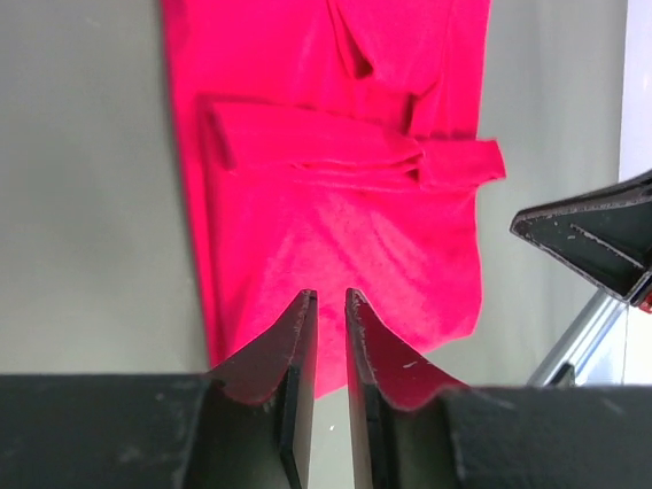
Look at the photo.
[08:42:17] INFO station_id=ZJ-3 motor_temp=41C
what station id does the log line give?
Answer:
the station id is ZJ-3.
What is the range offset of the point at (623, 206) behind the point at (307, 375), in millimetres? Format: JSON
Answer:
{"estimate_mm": 162}
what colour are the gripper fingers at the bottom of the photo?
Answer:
black or dark grey
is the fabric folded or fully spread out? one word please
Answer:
folded
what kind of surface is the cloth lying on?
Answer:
it's lying on a plain, flat grey surface.
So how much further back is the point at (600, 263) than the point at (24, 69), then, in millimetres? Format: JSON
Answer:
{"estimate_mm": 120}
